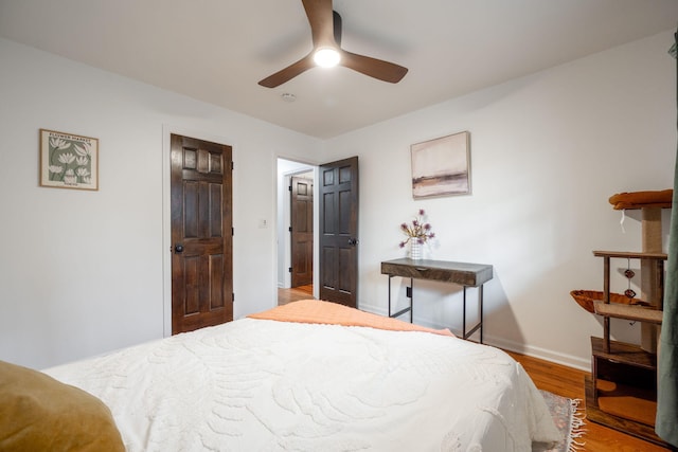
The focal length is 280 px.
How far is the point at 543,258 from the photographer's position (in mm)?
2385

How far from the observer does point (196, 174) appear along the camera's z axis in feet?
9.57

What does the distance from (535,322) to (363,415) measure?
91.0 inches

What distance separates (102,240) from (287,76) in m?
2.07

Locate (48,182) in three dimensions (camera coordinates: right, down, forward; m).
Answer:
(-2.23, -0.33, 2.13)

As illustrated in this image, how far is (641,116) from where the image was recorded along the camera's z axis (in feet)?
6.60

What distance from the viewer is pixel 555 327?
2348 millimetres

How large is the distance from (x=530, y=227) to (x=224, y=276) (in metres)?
3.07

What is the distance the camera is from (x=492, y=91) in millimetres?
2668

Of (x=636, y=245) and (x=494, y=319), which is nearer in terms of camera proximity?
(x=636, y=245)

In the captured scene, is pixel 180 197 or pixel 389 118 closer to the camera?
pixel 180 197

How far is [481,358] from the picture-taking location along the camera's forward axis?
1184 millimetres

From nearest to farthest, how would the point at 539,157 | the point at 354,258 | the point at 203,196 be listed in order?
the point at 539,157
the point at 203,196
the point at 354,258

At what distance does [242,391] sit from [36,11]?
100 inches

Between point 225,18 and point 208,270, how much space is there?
7.41 feet

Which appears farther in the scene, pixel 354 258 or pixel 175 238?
pixel 354 258

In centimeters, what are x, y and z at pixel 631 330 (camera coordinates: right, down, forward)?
(216, 77, 205)

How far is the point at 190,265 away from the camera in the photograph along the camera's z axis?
2.86 m

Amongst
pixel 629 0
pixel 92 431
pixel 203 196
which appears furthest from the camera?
pixel 203 196

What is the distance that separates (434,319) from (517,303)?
33.2 inches

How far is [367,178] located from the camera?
145 inches

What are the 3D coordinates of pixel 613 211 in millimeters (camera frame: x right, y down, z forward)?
(2070, -112, 2100)

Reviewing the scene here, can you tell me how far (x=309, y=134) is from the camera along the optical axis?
4031mm
